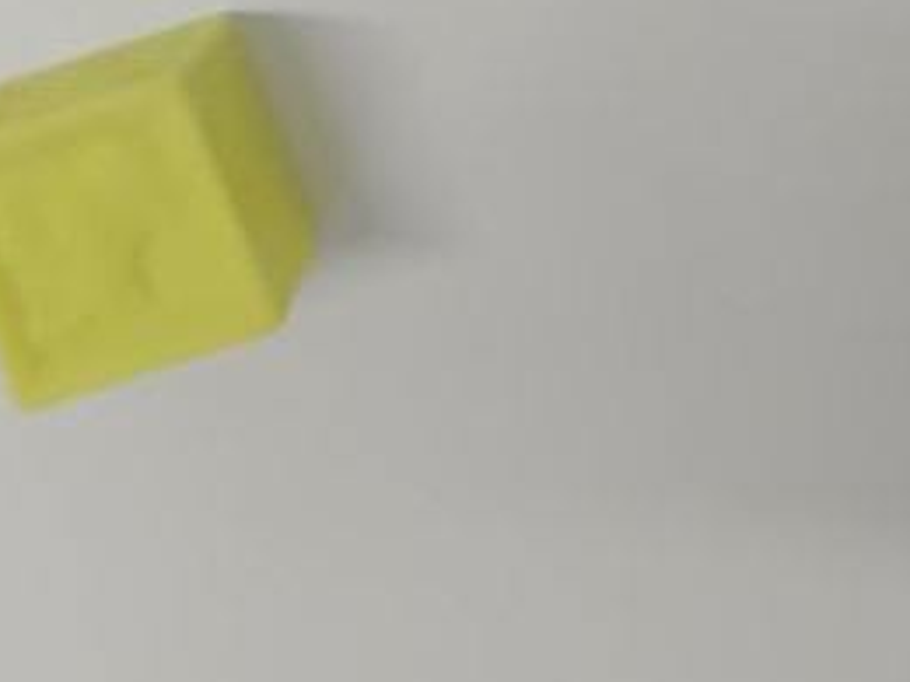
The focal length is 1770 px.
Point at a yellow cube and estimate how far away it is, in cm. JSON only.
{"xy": [117, 208], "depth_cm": 33.1}
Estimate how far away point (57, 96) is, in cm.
33.9
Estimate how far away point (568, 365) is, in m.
0.394
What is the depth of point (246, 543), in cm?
40.4
